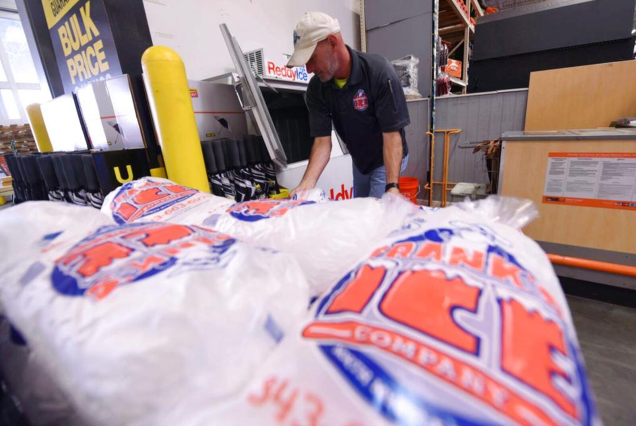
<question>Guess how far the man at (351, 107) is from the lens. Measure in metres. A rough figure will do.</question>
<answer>about 1.71m</answer>
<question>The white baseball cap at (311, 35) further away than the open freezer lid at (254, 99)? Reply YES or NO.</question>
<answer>NO</answer>
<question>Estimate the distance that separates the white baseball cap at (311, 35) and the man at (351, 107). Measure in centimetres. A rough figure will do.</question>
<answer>about 40cm</answer>
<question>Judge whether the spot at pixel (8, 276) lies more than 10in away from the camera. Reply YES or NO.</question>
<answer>YES</answer>
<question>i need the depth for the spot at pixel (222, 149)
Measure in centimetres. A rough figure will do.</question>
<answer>about 165cm</answer>
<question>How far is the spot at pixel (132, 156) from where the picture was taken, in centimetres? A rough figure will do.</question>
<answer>about 142cm</answer>
